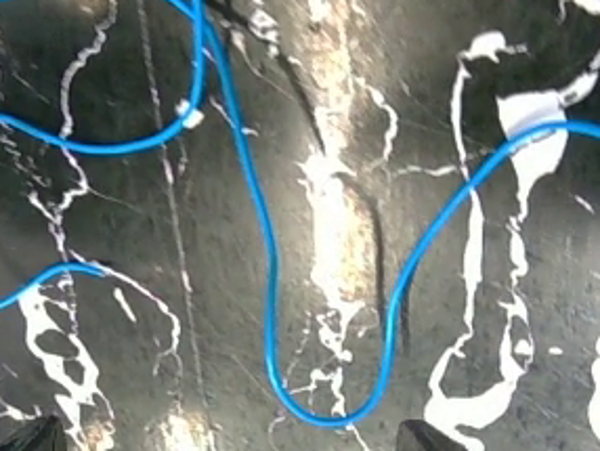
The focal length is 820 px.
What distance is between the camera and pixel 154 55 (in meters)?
0.200

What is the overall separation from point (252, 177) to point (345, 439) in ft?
0.258

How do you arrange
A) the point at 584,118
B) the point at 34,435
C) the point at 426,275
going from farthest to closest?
1. the point at 426,275
2. the point at 584,118
3. the point at 34,435

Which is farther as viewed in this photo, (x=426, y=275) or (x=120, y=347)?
(x=120, y=347)

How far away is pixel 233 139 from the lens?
0.660ft

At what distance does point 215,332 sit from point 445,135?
87mm

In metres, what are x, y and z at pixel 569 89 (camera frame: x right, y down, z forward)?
(0.052, -0.026, 0.169)

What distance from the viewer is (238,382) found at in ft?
0.764

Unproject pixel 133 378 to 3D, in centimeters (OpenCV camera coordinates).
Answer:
(-5.2, 4.7, 24.9)

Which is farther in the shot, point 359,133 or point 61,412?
point 61,412

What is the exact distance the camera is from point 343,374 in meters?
0.217

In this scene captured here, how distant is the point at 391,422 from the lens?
218 mm

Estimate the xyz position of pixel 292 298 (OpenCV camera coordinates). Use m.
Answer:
(-0.002, 0.019, 0.214)

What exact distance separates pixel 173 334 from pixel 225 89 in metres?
0.076

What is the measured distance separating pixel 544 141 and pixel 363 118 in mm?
38

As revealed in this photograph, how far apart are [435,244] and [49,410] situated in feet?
0.498

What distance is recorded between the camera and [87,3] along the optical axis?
0.660ft

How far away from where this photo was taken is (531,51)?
168 mm

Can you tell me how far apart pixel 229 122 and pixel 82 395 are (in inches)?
4.49

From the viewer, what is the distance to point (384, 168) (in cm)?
19.0

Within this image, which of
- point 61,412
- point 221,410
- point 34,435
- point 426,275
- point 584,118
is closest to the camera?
point 34,435

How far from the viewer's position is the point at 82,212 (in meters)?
0.229

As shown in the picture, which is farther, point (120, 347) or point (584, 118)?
point (120, 347)
